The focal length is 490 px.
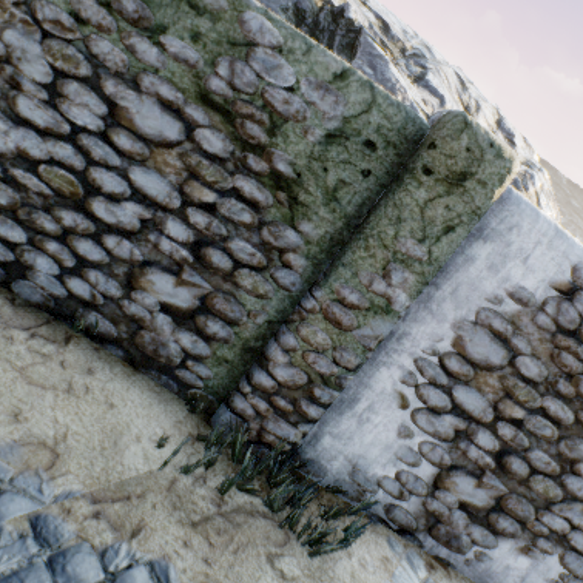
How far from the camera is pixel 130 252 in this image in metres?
4.09

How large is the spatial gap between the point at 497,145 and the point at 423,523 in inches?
134

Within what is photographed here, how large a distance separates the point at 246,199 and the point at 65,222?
4.66ft

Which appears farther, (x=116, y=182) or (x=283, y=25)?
(x=116, y=182)

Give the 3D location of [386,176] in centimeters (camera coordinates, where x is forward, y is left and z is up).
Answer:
(364, -74, 89)

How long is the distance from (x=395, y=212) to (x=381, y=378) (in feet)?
4.78

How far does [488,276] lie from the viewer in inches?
151

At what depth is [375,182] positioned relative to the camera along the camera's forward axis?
3664 mm

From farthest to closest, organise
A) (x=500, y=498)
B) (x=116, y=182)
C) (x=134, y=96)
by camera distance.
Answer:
(x=500, y=498) > (x=116, y=182) > (x=134, y=96)

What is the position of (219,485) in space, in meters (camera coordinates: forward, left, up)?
(3.97, 0.49, -1.38)

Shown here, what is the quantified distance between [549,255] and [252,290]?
94.6 inches

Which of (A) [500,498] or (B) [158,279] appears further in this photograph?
(A) [500,498]

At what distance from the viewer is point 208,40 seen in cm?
345

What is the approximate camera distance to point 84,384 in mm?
3980

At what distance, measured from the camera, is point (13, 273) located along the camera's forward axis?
424cm

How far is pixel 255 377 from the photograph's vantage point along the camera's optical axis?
166 inches

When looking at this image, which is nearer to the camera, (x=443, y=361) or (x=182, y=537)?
(x=182, y=537)

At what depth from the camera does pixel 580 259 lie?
12.2 ft

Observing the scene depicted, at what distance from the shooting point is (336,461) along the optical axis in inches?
179

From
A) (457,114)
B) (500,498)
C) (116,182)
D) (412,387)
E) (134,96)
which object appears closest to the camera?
(457,114)

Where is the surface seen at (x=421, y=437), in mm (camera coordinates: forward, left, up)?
(4384, -1149, -1229)

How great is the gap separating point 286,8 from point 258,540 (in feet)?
19.6

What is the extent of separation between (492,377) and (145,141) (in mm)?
3377
